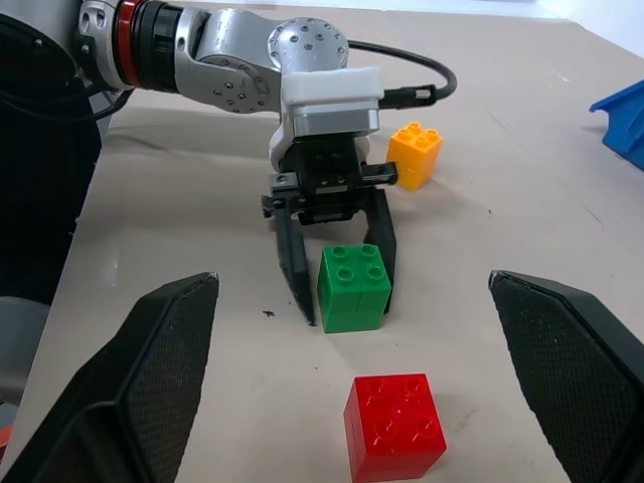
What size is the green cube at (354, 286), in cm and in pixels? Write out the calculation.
Physical size ≈ 4.5 cm
Opposite edges: (353, 247), (356, 330)
Size in the image = √((356 − 353)² + (330 − 247)²) = 83 px
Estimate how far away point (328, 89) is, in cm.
18.4
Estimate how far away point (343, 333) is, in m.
0.215
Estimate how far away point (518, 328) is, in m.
0.089
